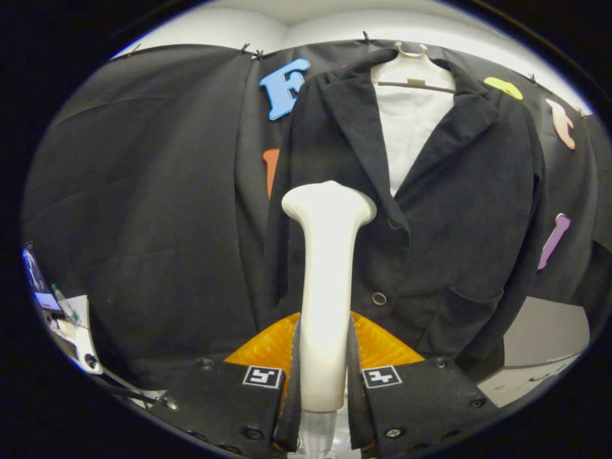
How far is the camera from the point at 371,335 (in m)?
0.100

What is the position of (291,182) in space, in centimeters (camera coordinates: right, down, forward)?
(-2.5, -9.0, 33.4)

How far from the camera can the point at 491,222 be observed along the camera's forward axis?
0.572ft

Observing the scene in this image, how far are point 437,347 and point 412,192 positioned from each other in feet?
0.882

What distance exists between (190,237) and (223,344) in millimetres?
857

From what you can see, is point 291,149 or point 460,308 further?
point 291,149

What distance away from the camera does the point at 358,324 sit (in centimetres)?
11.5

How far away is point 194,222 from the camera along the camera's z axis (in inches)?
30.76

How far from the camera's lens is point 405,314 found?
246mm

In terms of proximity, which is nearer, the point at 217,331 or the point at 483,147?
the point at 483,147

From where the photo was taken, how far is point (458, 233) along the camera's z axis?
20.1 cm

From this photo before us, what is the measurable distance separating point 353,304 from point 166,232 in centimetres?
76.3

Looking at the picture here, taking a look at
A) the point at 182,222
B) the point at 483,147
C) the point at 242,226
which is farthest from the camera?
the point at 242,226

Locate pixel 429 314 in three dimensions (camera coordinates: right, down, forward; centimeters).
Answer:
(17.0, 13.8, 22.4)

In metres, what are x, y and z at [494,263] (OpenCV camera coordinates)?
(0.242, 0.051, 0.177)

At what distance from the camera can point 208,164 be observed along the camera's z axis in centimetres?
76.0

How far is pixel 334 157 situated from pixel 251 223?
28.48 inches

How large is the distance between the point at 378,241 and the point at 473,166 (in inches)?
6.70

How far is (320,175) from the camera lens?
28.5cm

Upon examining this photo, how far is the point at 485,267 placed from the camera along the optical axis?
18.3 cm

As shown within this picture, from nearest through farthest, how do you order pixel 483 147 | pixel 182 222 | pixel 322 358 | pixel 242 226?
pixel 322 358
pixel 483 147
pixel 182 222
pixel 242 226

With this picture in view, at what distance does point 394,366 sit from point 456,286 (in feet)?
0.705

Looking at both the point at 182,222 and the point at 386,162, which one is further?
the point at 182,222
